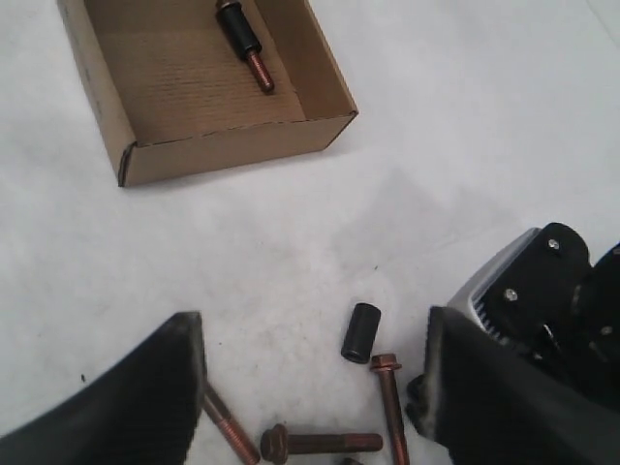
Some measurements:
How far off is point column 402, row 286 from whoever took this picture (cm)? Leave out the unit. 33.6
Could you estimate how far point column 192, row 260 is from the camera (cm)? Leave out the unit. 27.8
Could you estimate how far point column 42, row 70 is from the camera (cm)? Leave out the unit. 28.0
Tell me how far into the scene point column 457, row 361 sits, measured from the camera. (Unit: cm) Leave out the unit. 9.8
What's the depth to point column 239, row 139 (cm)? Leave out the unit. 27.6
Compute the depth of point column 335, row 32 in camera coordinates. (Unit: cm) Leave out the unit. 40.0
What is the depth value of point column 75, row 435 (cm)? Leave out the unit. 6.8
